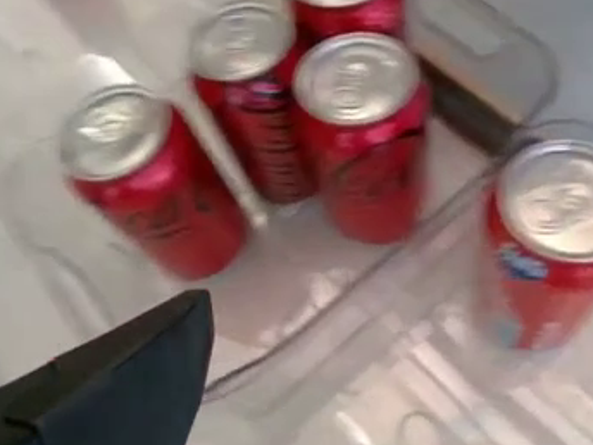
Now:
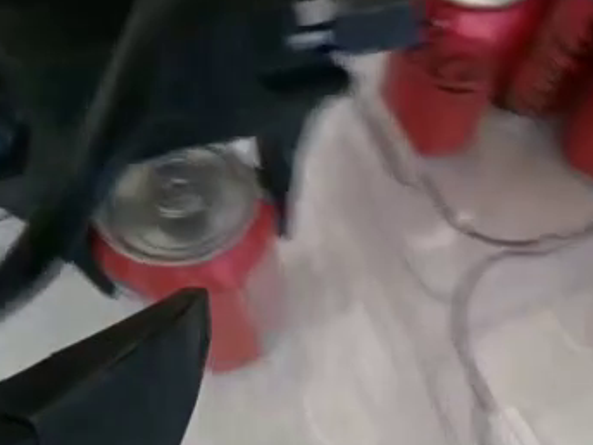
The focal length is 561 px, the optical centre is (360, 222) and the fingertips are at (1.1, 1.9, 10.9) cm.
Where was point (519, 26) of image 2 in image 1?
[183, 163]
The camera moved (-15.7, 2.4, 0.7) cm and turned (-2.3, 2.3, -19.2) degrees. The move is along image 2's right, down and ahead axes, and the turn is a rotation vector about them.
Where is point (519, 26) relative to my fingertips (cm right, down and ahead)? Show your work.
Same point in image 1: (183, 163)
Lens distortion: small
Corrected for the turn = (183, 163) rotated by (2.3, -2.3, 19.2) degrees = (191, 80)
Parallax in x = 191 - 519 = -328 px
Pixels from centre = 191 - 360 = -169 px
Depth = (focal length · move right - pixels from centre · move ahead) / parallax = (561 · (-15.7) - (-169) · 0.7) / (-328) = (-8807.7 - (-118.3)) / (-328) = -8689.4 / (-328) = 26.5 cm
Right of the camera = (x - centre x) · depth / focal length = (519 - 360) · 26.5 / 561 = 7.5 cm
Down from the camera = (y - centre y) · depth / focal length = (26 - 222) · 26.5 / 561 = -9.3 cm
Offset = (right, down, depth) - fingertips = (7.5, -9.3, 26.5) - (1.1, 1.9, 10.9) = (6.4, -11.2, 15.6) cm
Between the fingers? no
